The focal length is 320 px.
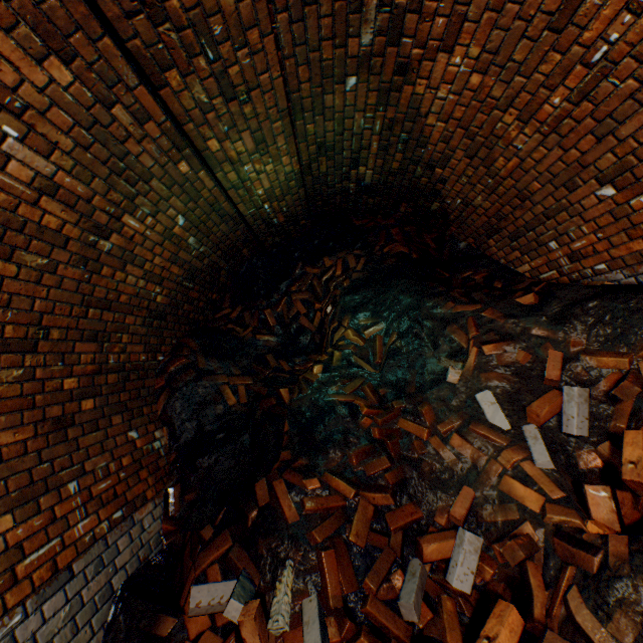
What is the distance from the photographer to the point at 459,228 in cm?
428

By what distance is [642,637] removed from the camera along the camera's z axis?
4.52 ft

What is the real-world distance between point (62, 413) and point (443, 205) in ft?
14.4

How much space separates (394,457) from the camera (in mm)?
2506

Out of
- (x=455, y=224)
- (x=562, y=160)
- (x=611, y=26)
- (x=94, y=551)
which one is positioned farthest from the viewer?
(x=455, y=224)

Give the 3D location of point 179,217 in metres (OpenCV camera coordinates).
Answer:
(-1.41, -1.03, 3.19)

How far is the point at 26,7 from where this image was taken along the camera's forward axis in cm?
143

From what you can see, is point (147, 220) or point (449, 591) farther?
point (147, 220)

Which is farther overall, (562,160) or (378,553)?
(562,160)

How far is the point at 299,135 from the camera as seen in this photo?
312 centimetres

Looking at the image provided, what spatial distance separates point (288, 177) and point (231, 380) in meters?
2.49

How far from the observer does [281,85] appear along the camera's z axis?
238cm

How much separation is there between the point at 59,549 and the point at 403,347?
3.06 metres

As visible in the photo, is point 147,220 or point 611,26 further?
point 147,220

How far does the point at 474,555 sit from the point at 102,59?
142 inches

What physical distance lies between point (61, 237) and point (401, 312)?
9.83ft

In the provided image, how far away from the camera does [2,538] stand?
1774mm

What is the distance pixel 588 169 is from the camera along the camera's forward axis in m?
2.42

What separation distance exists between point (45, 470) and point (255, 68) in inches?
119

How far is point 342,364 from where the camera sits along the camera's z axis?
3.50 metres

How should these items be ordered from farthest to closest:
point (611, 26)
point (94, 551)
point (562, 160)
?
point (562, 160)
point (94, 551)
point (611, 26)

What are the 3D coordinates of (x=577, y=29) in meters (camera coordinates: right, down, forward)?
(1.45, -1.66, 1.83)

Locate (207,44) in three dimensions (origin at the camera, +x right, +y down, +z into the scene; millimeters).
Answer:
(-665, -1615, 1876)
